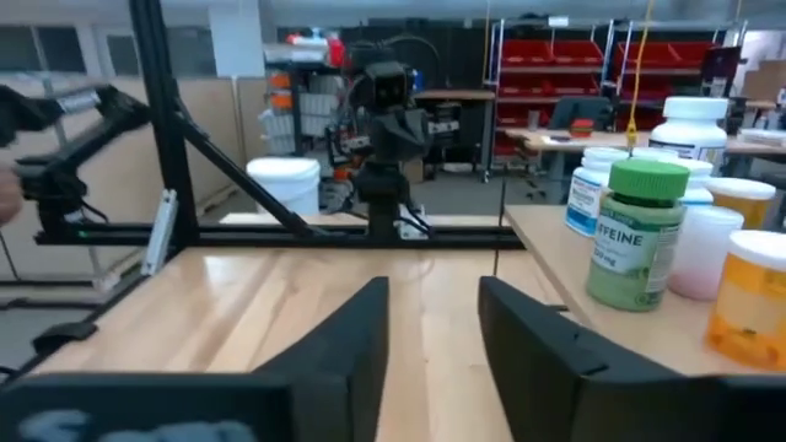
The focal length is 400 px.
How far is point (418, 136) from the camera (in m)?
0.471
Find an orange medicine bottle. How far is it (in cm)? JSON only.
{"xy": [746, 329], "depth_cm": 21.2}
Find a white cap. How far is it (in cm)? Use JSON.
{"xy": [696, 108], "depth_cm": 38.1}
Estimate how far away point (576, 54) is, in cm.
382.2
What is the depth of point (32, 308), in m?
1.960
